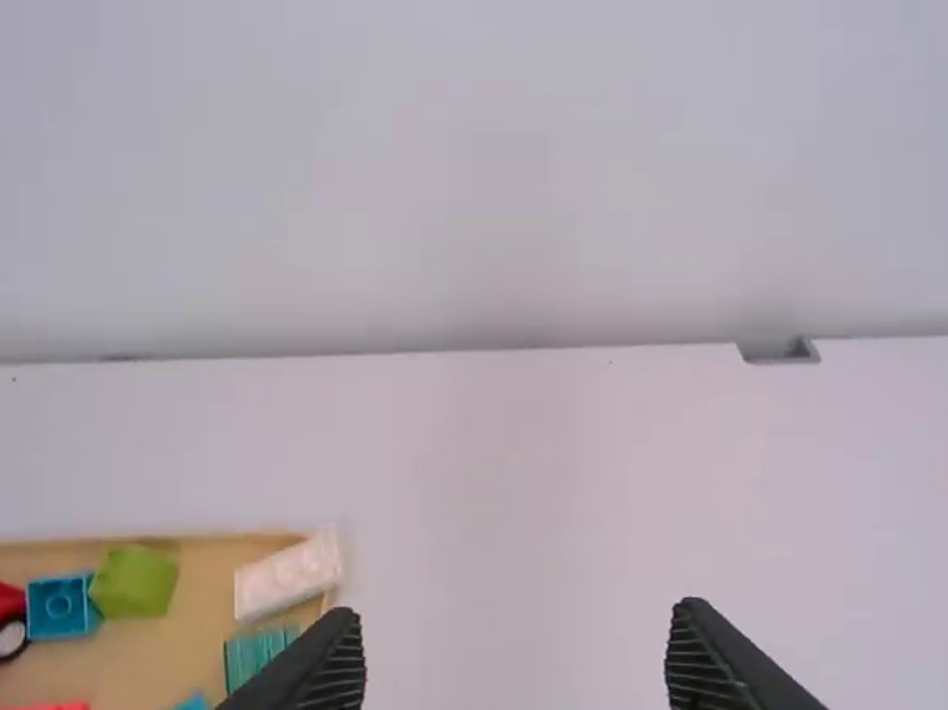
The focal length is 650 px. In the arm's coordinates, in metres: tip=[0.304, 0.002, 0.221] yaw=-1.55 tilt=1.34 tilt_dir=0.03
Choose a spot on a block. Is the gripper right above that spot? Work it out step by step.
Block: at (136, 579)
Where the gripper would land: below the picture
Gap right in the picture ≈ -0.217 m
Gap up in the picture ≈ 0.166 m
Picture right, in the arm's axes = (cos(yaw), sin(yaw)) = (cos(-1.55), sin(-1.55)) = (0.021, -1.000)
Picture up, in the arm's axes = (-sin(yaw), cos(yaw)) = (1.000, 0.021)
Move = gap right × picture right + gap up × picture up = -0.217 × (0.021, -1.000) + 0.166 × (1.000, 0.021) = (0.161, 0.220) m
Target = tip + move = (0.304, 0.002) + (0.161, 0.220) = (0.465, 0.222) m
Distance to move = √(0.161² + 0.220²) = 0.273 m
Lined up (within 0.02 m)? 0.273 ≥ 0.02, so no
